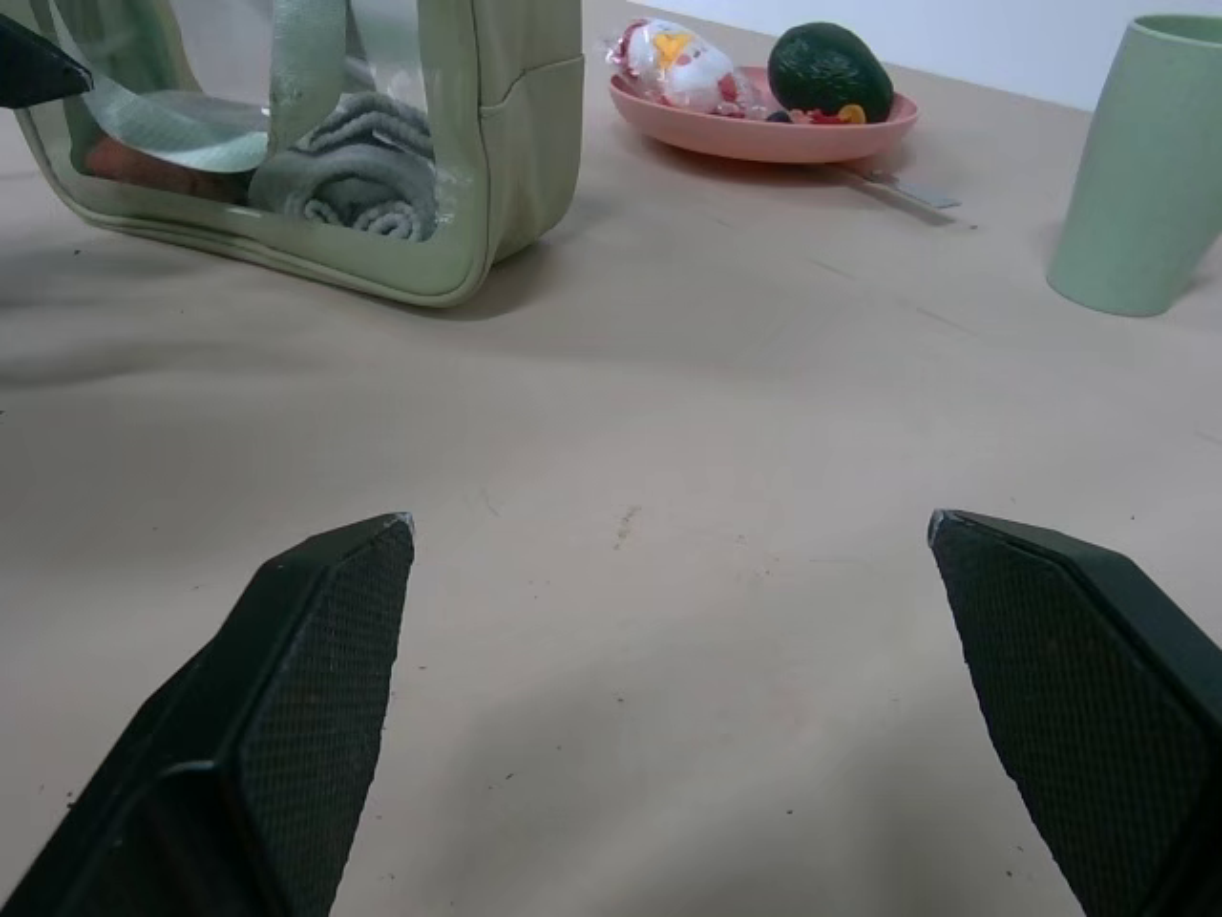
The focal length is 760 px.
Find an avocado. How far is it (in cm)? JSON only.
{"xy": [825, 71], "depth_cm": 48.6}
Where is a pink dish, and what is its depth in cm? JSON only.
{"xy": [757, 142], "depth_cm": 41.5}
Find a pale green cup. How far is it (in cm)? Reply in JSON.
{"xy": [1142, 224], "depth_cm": 30.6}
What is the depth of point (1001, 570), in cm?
8.5
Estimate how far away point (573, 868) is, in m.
0.139
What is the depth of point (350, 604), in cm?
7.8
